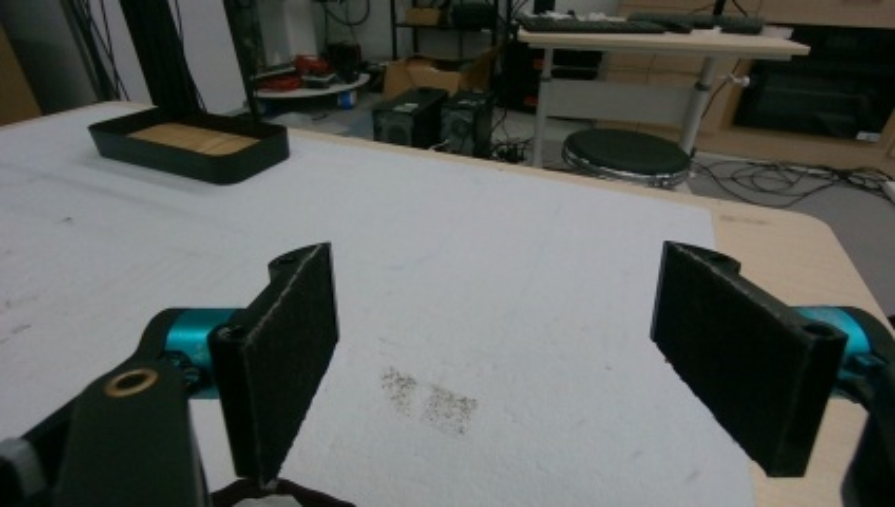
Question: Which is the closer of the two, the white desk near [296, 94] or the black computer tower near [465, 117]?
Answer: the black computer tower

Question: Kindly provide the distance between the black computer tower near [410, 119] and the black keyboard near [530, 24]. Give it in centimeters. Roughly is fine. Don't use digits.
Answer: fifty-one centimetres

